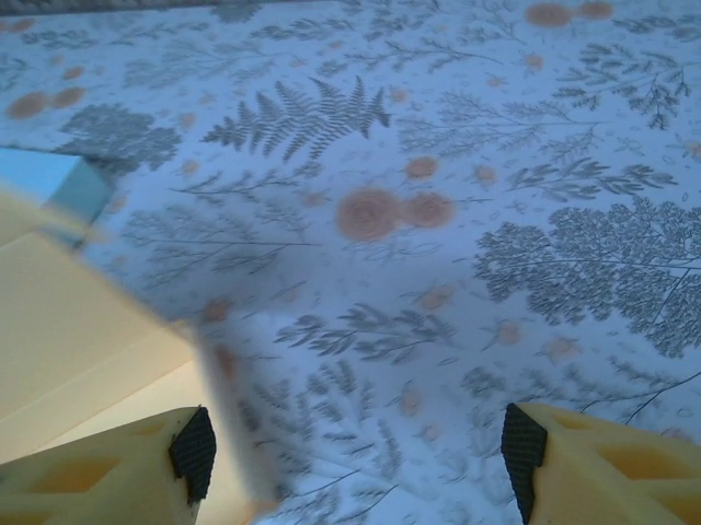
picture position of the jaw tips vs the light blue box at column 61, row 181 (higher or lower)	lower
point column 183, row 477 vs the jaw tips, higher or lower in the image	lower
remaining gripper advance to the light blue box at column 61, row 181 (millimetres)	222
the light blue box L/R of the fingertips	left
